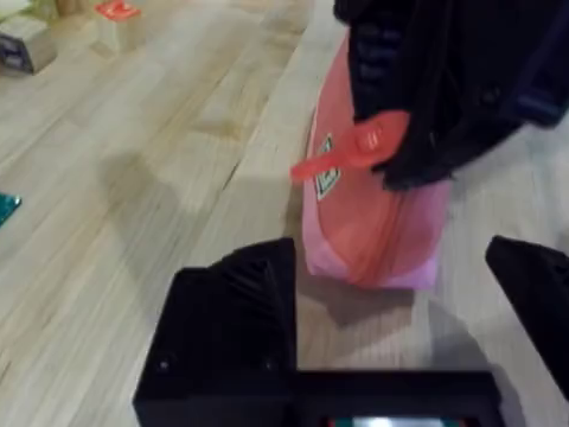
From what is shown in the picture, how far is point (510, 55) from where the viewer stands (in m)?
0.112

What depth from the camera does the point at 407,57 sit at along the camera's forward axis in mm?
155

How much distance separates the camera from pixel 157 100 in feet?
1.165

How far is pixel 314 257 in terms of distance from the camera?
0.749 feet

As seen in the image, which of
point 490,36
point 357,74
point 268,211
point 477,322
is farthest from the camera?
point 268,211

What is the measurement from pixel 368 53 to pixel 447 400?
0.418 feet

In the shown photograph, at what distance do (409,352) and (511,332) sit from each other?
69 millimetres

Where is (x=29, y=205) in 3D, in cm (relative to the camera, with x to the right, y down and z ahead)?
(-15.8, -0.5, 27.1)

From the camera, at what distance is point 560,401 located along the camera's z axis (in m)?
0.233

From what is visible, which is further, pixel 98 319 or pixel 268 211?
pixel 268 211

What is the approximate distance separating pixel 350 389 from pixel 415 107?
4.15 inches

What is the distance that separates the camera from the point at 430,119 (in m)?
0.144

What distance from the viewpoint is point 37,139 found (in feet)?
1.015

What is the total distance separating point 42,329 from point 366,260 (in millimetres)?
169

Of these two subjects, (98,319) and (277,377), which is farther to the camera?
(98,319)

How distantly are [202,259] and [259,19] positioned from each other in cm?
31.1

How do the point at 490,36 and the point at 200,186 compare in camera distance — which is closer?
the point at 490,36

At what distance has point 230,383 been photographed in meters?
0.099

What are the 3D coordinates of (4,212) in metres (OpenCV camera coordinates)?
(-0.169, 0.000, 0.264)

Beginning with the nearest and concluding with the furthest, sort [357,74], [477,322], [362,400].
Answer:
[362,400], [357,74], [477,322]

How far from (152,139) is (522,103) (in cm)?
26.4

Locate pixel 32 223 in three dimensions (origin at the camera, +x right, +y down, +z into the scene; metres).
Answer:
(-0.152, 0.006, 0.264)

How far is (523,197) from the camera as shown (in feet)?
1.108
